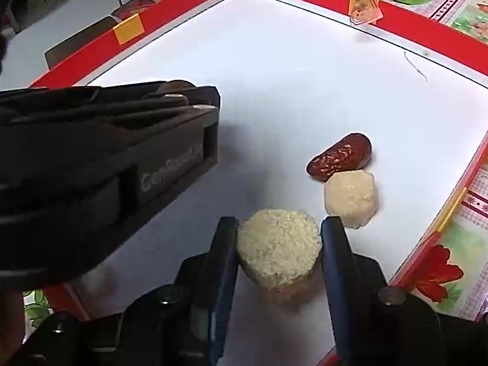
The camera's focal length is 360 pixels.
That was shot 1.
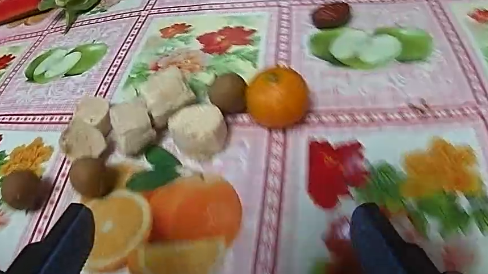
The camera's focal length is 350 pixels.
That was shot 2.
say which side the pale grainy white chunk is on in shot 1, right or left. right
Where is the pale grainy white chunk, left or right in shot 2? left
